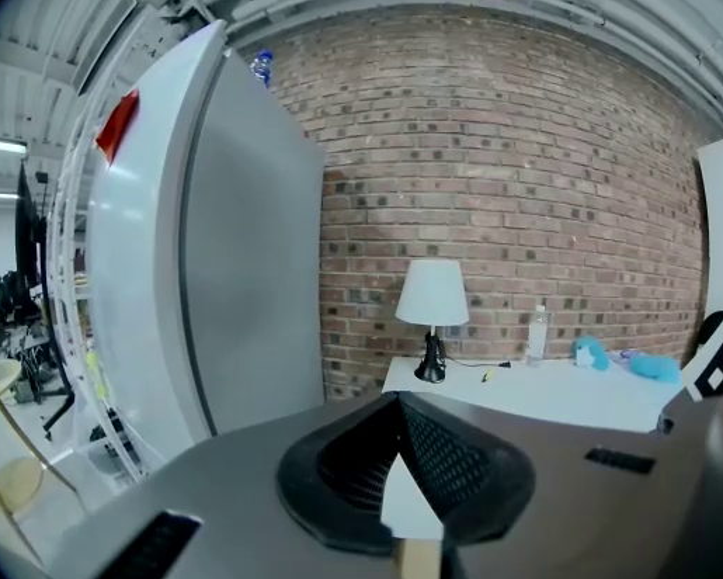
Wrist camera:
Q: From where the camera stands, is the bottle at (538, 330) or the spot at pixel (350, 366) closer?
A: bottle at (538, 330)
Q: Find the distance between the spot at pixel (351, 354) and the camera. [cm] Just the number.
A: 83.5
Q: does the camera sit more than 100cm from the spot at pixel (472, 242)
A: no
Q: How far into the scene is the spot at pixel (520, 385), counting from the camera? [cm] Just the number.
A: 50.2
